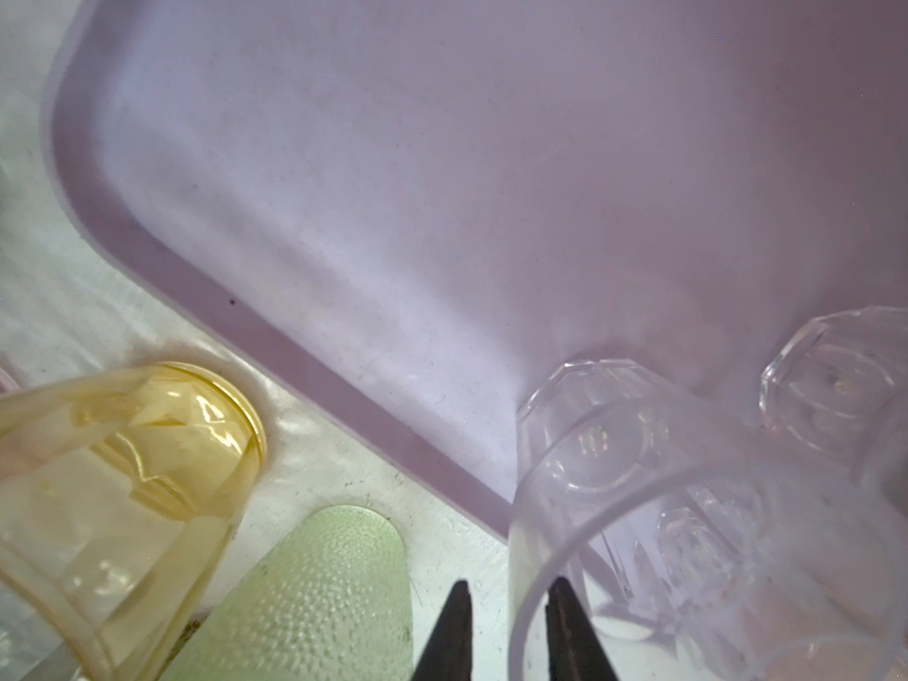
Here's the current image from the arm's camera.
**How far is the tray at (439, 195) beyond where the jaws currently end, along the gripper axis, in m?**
0.085m

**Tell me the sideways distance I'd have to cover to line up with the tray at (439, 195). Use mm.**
left by 25mm

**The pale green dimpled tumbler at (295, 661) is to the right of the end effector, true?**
nope

